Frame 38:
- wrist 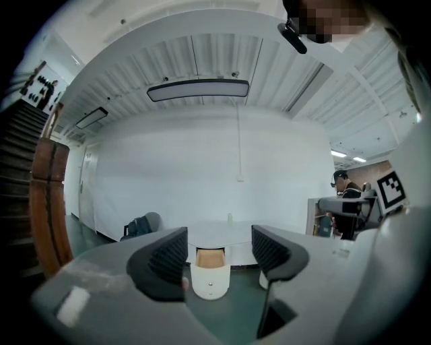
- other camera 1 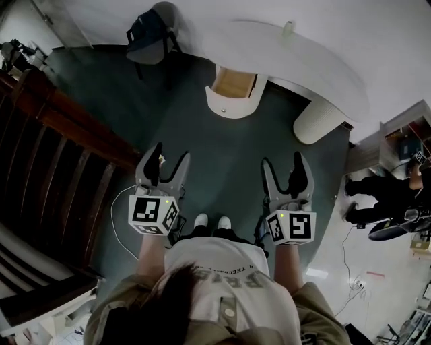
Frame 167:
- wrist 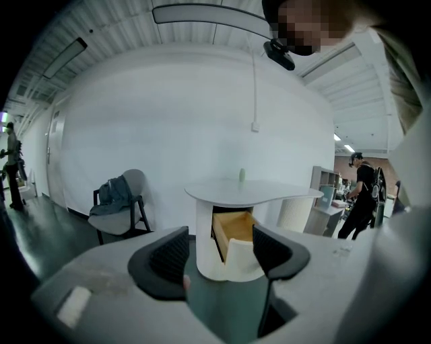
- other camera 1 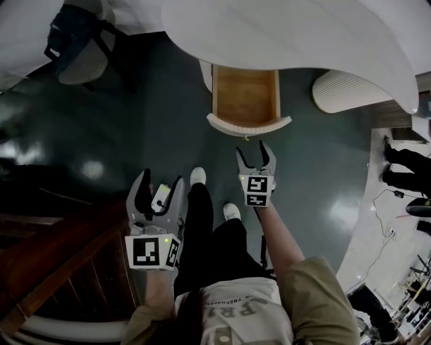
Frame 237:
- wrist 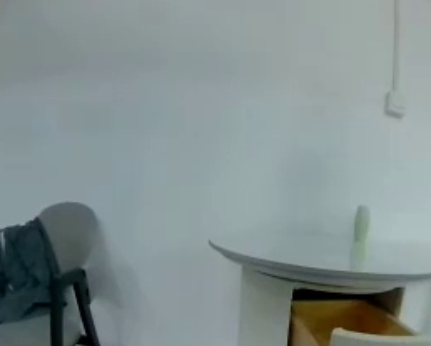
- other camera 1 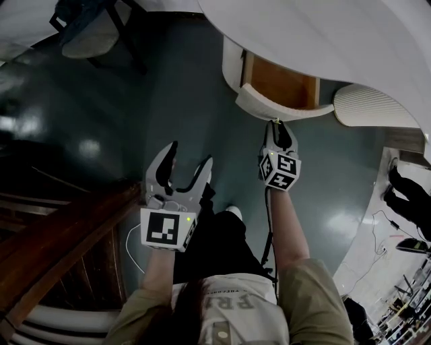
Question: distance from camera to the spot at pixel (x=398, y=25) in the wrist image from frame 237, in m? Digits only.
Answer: 0.95

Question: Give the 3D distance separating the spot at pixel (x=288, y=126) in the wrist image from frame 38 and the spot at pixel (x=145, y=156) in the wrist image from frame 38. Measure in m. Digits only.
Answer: 2.41

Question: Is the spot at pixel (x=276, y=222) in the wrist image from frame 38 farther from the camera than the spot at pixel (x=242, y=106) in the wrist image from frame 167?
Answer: Yes

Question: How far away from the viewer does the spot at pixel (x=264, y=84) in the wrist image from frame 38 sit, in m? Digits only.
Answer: 1.04

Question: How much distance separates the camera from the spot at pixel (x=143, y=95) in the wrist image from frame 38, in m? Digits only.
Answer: 1.16

